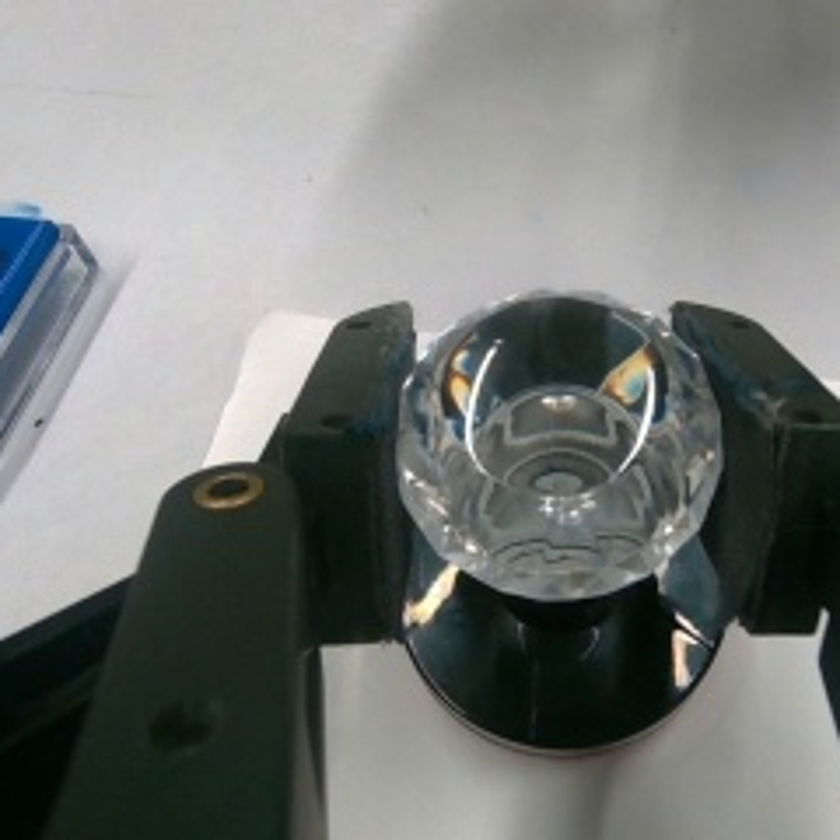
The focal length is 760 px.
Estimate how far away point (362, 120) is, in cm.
20.1
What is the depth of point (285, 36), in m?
0.221
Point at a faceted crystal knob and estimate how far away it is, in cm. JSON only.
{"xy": [558, 446], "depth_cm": 8.6}
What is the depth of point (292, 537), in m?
0.070
